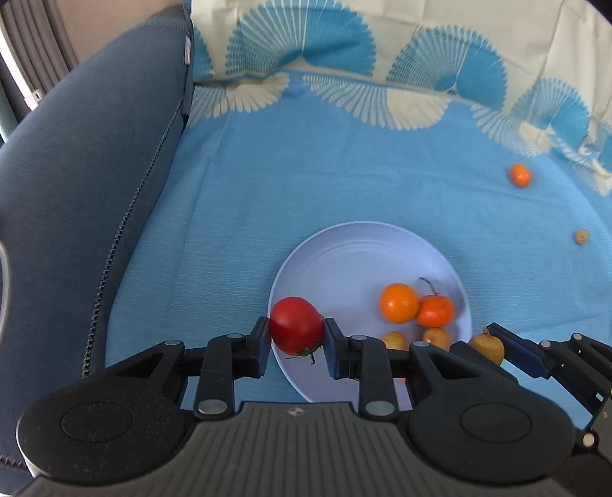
The point at <410, 72> sits 405 mm from the camera.
The point at <492, 97> is at a depth of 411 mm.
Relative to the camera, the point at <429, 239> sits at a depth of 307 mm.
Measured from the camera, the closer of the point at <212, 353> and the point at <269, 186> is the point at <212, 353>.
Seen from the camera, the point at <486, 173> lies at a depth of 360 mm.
From the viewpoint of this photo, the point at <502, 205> is 334 mm away.
